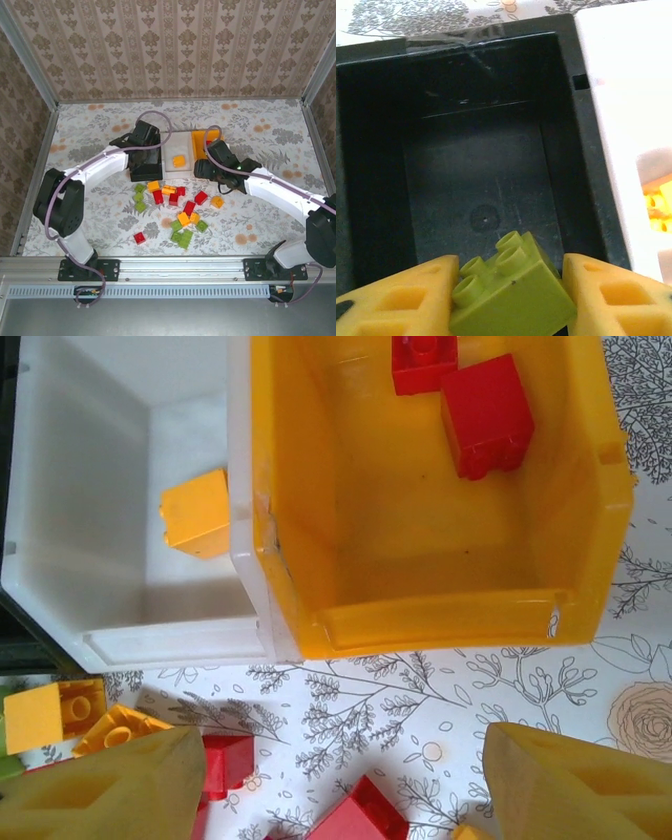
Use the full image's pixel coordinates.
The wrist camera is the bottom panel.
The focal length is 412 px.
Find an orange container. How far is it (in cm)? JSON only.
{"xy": [440, 614], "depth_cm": 16.4}
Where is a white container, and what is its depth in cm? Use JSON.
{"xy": [177, 636], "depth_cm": 19.2}
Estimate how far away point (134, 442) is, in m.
0.249
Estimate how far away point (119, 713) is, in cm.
22.3
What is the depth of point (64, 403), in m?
0.201
